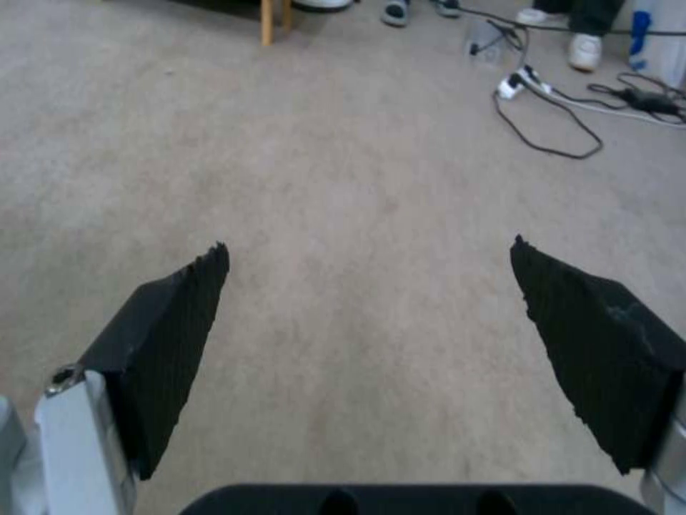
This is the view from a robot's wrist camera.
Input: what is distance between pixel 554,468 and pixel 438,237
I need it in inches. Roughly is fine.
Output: 15 in
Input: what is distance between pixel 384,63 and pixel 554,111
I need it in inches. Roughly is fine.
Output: 23 in
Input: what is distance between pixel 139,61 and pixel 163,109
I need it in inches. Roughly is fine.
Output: 10 in
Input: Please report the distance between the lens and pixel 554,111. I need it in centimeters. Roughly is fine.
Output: 115 cm
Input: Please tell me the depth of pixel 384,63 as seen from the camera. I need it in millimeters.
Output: 1251 mm
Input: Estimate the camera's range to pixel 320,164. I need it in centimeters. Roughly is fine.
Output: 85 cm
